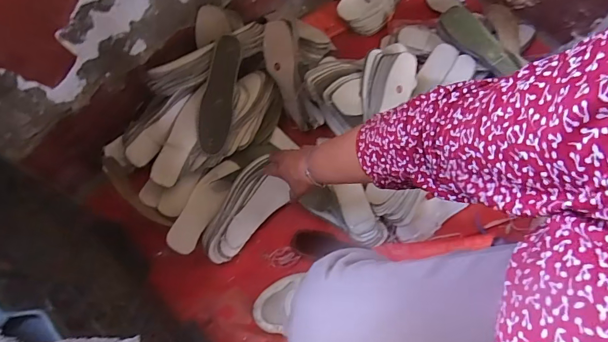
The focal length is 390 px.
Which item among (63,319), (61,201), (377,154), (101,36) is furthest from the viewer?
(101,36)

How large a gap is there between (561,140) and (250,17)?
78.2cm

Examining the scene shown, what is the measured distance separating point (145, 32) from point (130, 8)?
63mm

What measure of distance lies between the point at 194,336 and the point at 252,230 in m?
0.208

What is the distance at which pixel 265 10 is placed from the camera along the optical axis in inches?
35.89

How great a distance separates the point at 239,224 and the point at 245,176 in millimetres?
93

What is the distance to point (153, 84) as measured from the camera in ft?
2.309

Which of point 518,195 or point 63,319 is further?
point 63,319

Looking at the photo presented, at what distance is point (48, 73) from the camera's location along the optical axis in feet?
1.873

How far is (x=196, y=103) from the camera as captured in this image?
2.438ft

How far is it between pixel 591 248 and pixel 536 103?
9.1cm

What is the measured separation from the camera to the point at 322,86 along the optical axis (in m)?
0.779

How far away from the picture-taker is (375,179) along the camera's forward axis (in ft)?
1.513

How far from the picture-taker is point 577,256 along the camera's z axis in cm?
22.6

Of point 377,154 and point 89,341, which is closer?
point 89,341

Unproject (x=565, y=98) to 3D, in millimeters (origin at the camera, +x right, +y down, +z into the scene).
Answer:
(143, -40, 212)

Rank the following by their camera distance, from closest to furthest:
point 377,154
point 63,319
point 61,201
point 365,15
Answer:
point 63,319 → point 377,154 → point 61,201 → point 365,15

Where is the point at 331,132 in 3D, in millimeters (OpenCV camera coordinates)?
(59, -82, 834)

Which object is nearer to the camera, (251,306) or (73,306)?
(73,306)

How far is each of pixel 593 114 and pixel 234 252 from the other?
618 mm

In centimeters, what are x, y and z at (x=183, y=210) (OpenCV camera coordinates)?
(-23.8, 7.7, 76.8)

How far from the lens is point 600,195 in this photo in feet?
0.690

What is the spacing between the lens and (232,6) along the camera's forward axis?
0.811m
